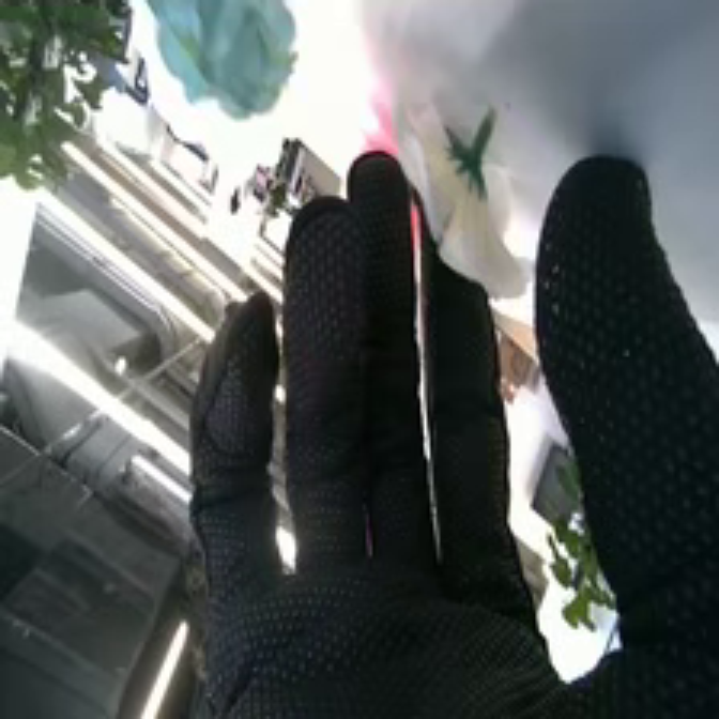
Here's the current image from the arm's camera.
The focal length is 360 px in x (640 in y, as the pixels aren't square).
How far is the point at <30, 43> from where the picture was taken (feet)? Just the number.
7.2

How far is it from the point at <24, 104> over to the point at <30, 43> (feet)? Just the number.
0.7

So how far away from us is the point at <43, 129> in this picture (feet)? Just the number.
7.6

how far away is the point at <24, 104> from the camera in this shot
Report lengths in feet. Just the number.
7.4

